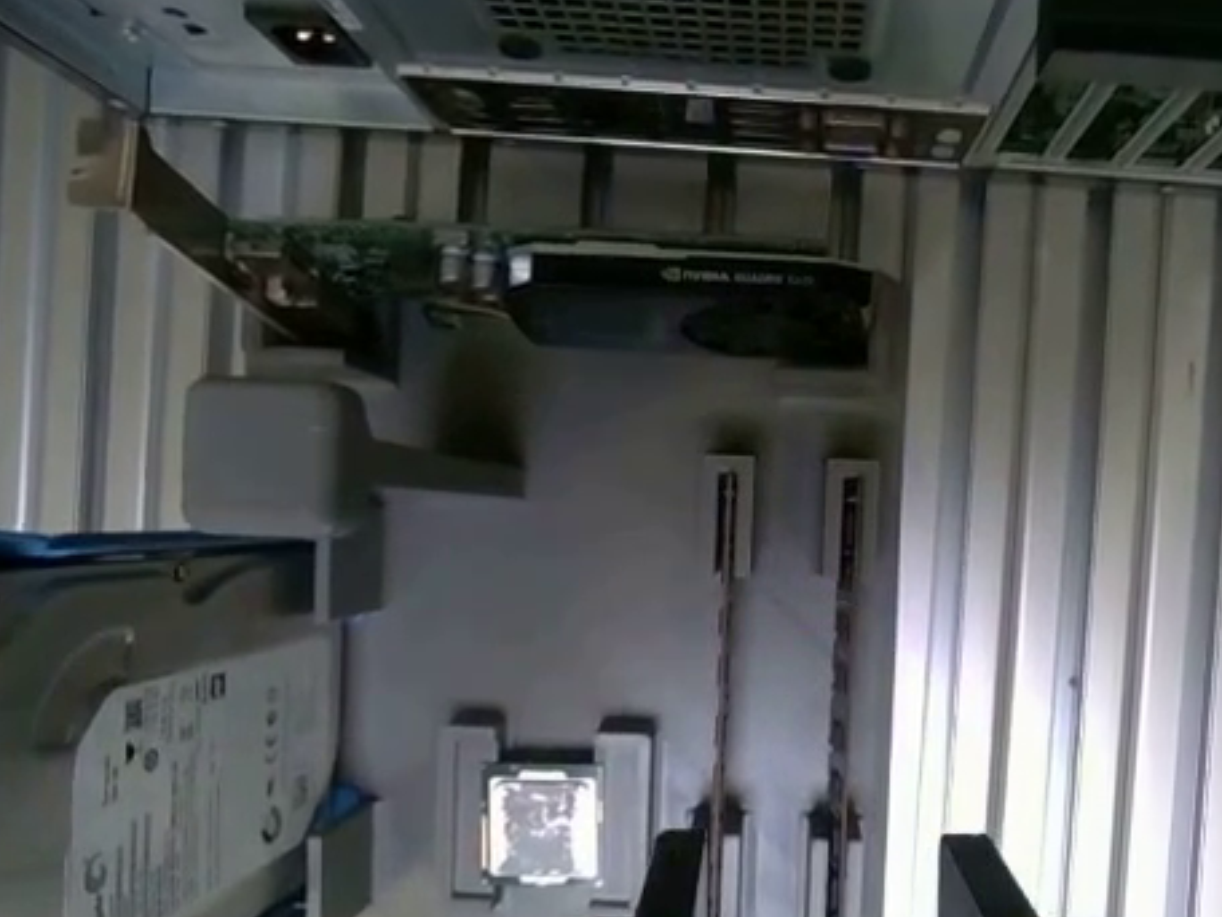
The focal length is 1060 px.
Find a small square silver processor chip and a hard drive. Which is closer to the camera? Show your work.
Small square silver processor chip: pixel (545, 805), depth: about 31.8 cm
Hard drive: pixel (121, 722), depth: about 22.5 cm
Comparison: 22.5 < 31.8
Closer: hard drive
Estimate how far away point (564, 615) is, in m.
0.33
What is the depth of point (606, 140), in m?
0.32
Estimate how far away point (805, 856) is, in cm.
32.5
